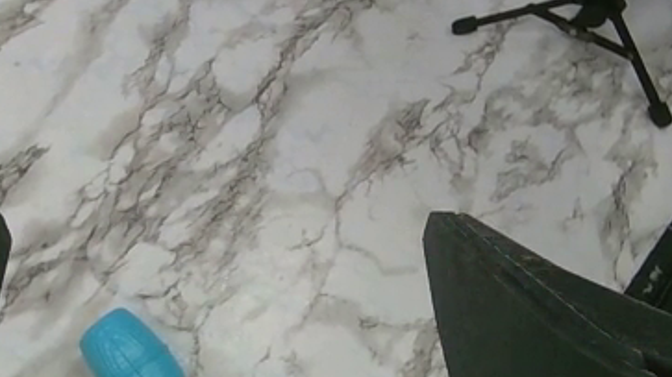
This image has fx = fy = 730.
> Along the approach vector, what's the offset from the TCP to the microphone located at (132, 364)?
Around 8.9 cm.
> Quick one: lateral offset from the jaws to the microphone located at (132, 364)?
Left 6.3 cm.
